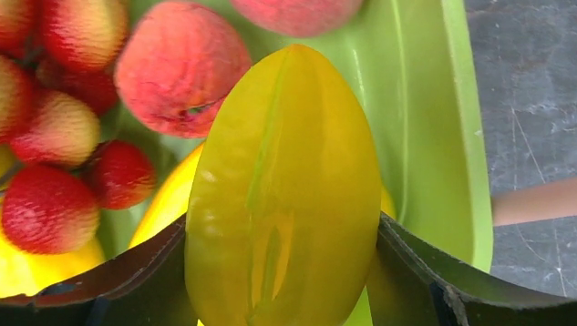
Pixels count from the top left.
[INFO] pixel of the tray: (427, 85)
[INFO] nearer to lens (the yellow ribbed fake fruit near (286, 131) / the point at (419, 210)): the yellow ribbed fake fruit near (286, 131)
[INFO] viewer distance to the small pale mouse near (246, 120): small pale mouse not visible
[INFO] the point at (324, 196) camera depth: 108 mm
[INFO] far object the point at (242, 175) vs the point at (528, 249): the point at (528, 249)
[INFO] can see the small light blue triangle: nope
